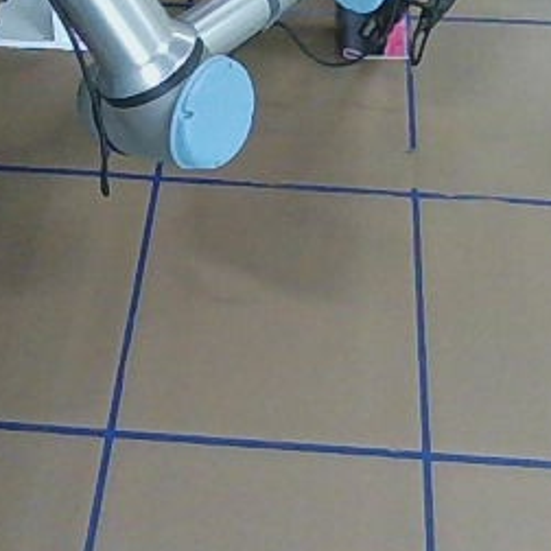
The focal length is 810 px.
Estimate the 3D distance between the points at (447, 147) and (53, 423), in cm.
72.0
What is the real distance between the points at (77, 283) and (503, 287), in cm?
60.5
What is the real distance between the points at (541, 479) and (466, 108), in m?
0.607
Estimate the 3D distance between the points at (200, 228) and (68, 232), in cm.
19.4
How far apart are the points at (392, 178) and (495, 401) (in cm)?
37.8
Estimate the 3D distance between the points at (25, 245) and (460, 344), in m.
0.635
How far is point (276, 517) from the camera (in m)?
0.960
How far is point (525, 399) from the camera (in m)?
1.049
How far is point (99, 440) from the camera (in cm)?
101.5
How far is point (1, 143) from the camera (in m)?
1.296
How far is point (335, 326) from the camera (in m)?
1.107
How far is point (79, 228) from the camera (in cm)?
119.6
